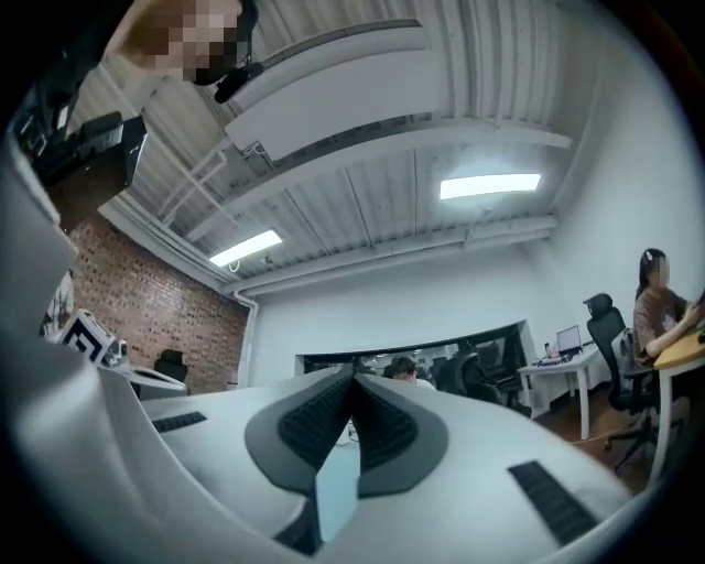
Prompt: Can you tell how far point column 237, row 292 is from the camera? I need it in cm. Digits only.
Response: 242.8

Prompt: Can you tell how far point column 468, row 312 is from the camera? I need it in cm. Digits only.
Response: 190.7

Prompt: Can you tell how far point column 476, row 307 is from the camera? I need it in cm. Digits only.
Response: 188.7

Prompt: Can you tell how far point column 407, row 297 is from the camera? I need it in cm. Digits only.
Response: 227.2

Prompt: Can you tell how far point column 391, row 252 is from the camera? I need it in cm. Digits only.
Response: 191.7

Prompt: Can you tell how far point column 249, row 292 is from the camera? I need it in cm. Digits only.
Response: 264.6

